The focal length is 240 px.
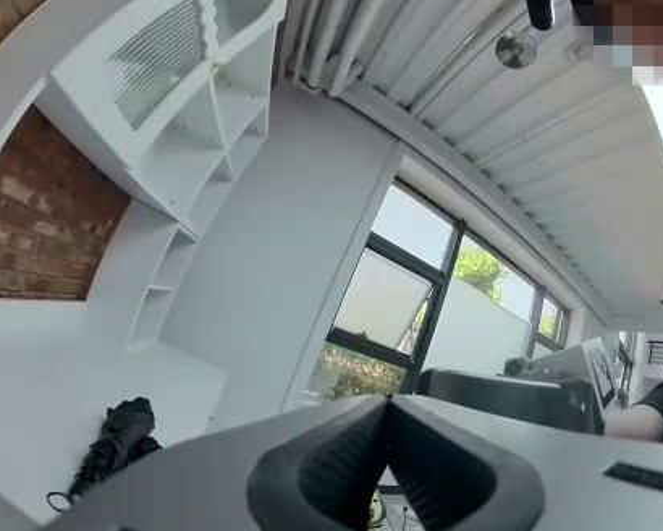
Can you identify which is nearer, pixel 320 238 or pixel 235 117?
pixel 235 117

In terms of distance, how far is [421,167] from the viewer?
76.47 inches

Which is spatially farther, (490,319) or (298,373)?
(490,319)

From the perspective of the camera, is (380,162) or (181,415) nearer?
(181,415)

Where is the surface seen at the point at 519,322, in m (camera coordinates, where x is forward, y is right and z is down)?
(2.430, 2.340, 0.718)

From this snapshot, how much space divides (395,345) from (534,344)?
211.3cm

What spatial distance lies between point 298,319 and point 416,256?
1.22m

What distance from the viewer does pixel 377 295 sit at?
2.10 m

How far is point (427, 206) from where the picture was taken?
7.285 ft

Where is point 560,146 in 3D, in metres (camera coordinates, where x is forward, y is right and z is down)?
(1.312, 1.750, -1.009)

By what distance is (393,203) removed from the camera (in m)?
2.16

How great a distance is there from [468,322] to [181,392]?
96.49 inches

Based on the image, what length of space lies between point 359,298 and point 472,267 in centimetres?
132.2

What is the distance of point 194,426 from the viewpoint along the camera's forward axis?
23.34 inches

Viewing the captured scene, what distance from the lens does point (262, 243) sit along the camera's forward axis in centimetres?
155.6

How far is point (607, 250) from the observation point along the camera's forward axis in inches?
69.00

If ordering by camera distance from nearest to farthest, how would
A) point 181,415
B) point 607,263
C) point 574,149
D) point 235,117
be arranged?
point 181,415, point 235,117, point 574,149, point 607,263

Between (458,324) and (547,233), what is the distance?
1.60 meters

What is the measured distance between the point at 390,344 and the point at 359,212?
3.916 feet

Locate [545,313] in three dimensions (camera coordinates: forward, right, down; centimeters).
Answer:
(261.4, 304.0, 67.0)

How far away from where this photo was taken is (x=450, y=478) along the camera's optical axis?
5.6 cm

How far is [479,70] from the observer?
4.076 feet

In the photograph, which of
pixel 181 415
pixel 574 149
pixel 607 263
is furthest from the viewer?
pixel 607 263
